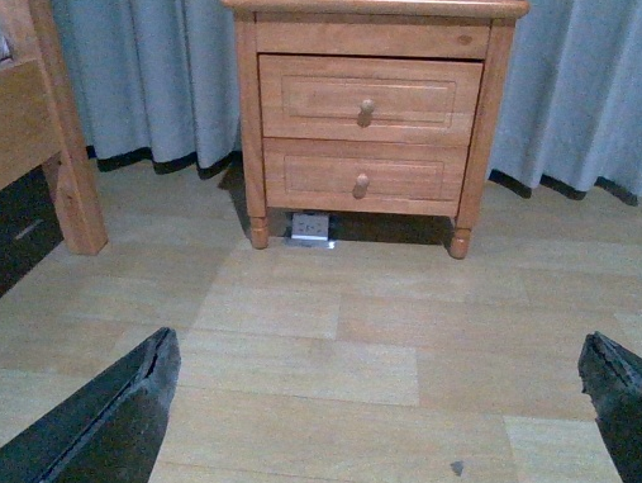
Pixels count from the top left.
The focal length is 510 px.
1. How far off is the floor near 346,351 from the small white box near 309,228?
They're about 13.4 in apart.
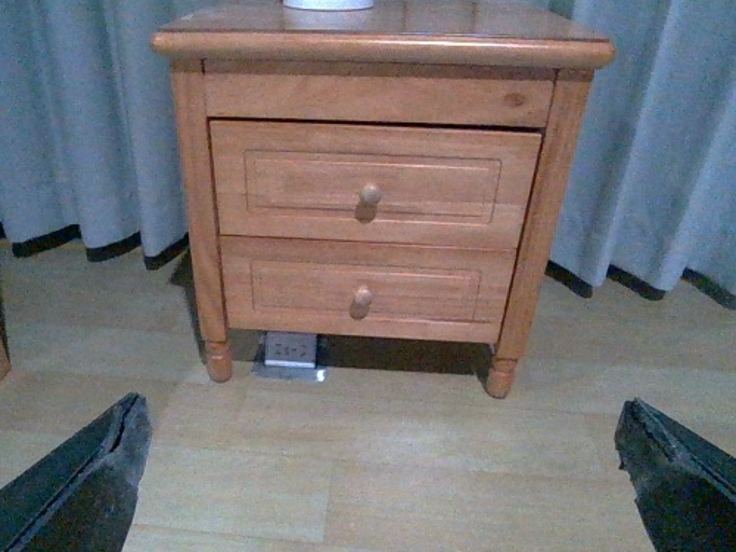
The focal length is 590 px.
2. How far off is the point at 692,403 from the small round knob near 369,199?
They're about 22.7 in apart.
